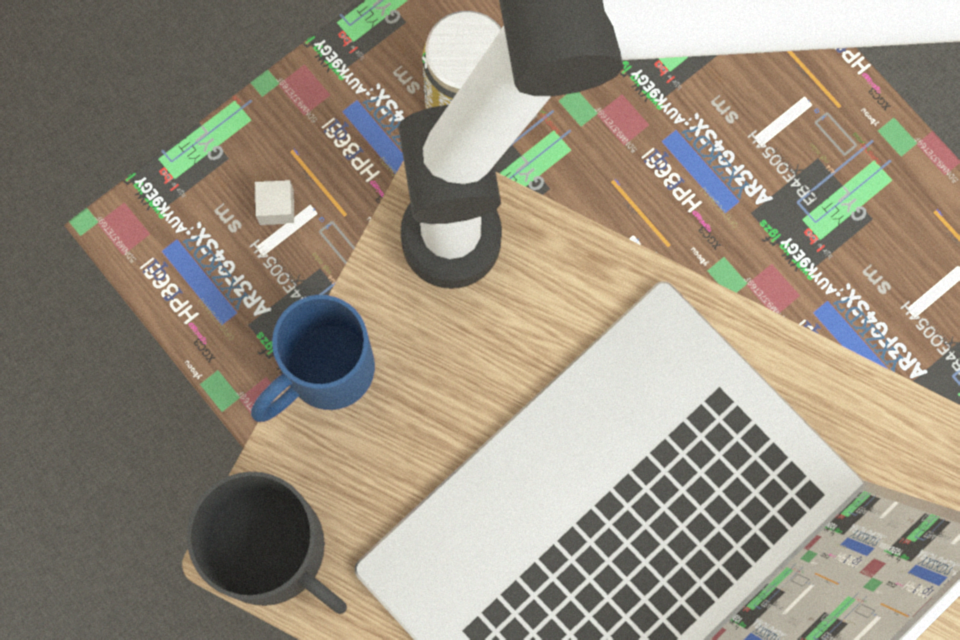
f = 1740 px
distance from camera to the mug at (x=258, y=541): 1.28 metres
the laptop at (x=664, y=512) distance to camera: 1.28 metres
the cube at (x=274, y=202) depth estimate: 1.31 metres
the surface at (x=541, y=502) vs the surface at (x=13, y=437) nearer camera: the surface at (x=541, y=502)
the surface at (x=624, y=590) distance from lens: 1.26 metres
lens-to-surface at (x=699, y=141) distance: 1.35 metres
direct distance the cube at (x=274, y=202)–the laptop at (x=664, y=512): 0.37 metres
the surface at (x=747, y=124) depth from viewpoint: 1.35 metres
